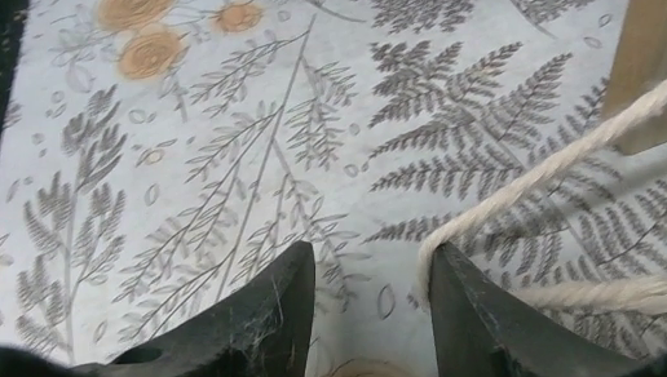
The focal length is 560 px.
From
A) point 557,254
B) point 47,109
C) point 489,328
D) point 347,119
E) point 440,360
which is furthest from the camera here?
point 47,109

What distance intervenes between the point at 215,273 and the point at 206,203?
2.6cm

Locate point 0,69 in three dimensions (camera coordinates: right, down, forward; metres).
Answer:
(-0.150, -0.054, 0.261)

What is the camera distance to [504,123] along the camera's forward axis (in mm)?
176

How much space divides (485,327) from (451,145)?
0.322 ft

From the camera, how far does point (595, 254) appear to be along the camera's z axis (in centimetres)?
14.5

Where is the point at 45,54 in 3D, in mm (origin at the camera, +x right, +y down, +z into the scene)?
(-125, -58, 251)

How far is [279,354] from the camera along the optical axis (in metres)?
0.095

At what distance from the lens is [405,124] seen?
0.185 m

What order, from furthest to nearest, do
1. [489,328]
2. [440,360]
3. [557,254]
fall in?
[557,254]
[440,360]
[489,328]

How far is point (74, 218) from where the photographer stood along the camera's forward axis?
0.194 metres

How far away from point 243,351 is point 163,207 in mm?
120

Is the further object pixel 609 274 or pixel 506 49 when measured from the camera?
pixel 506 49

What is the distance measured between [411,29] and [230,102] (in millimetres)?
73

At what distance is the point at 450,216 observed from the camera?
0.532 feet

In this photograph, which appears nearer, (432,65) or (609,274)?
(609,274)

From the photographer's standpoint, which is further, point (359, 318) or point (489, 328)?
point (359, 318)

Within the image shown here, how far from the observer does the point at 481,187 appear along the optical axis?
0.541 ft

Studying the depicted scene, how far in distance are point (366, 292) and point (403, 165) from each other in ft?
0.143

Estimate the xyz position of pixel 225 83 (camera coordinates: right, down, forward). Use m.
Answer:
(-0.040, -0.040, 0.215)

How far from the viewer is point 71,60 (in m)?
0.245

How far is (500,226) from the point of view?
0.156 m

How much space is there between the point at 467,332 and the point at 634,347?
7.3cm
